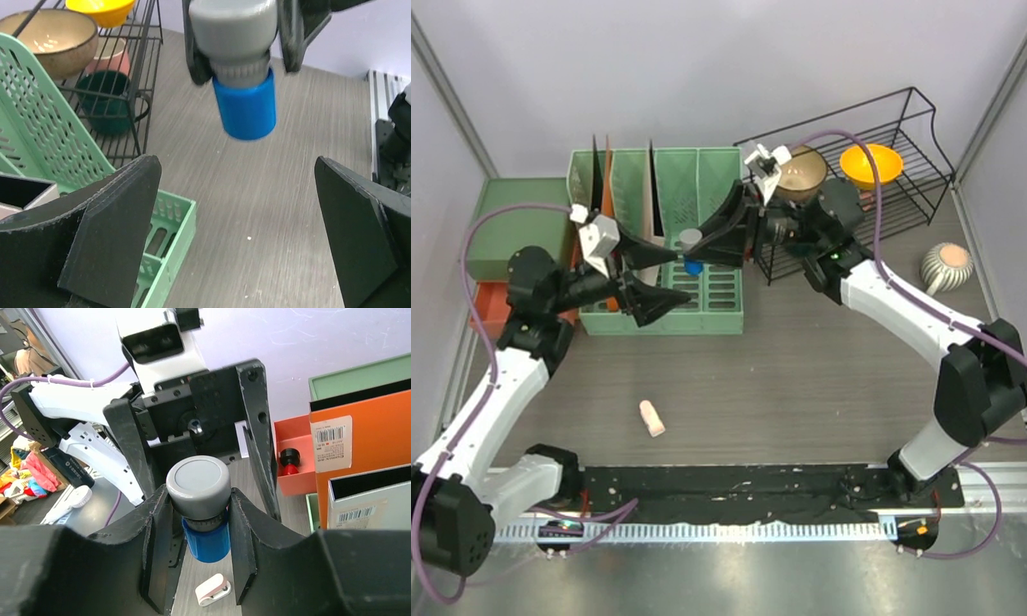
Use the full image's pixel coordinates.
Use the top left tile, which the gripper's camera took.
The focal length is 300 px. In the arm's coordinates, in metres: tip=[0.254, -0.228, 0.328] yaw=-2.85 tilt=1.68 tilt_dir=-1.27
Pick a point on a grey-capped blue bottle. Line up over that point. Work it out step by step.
Grey-capped blue bottle: pixel (244, 107)
Where the gripper would land: (236, 163)
Offset right in the image ≈ 0.001 m
Offset up in the image ≈ 0.003 m
Image right, in the arm's axes = (cos(yaw), sin(yaw)) = (cos(-2.85), sin(-2.85)) = (-0.958, -0.287)
Image up, in the arm's axes = (-sin(yaw), cos(yaw)) = (0.287, -0.958)
Move = offset right × image right + offset up × image up = 0.001 × (-0.958, -0.287) + 0.003 × (0.287, -0.958) = (0.000, -0.003) m
New position = tip + move = (0.254, -0.228) + (0.000, -0.003) = (0.254, -0.231) m
Length of the move = √(0.000² + (-0.003)²) = 0.003 m
Already lined up (within 0.02 m)? 0.003 < 0.02, so yes
